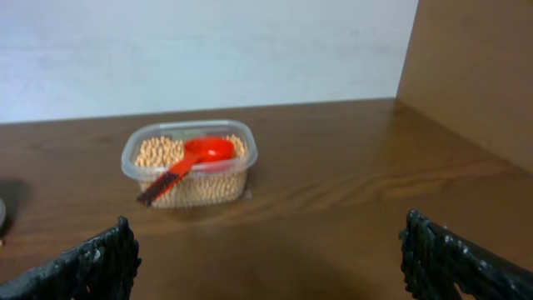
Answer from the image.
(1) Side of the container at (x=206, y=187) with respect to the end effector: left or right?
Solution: left
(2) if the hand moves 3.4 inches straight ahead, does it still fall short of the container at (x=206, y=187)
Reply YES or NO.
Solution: YES
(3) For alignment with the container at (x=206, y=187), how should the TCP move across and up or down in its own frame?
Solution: 2.7 inches to the left, 4.1 inches down
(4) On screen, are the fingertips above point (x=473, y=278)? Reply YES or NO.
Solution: YES
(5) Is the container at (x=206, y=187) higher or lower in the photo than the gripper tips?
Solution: higher
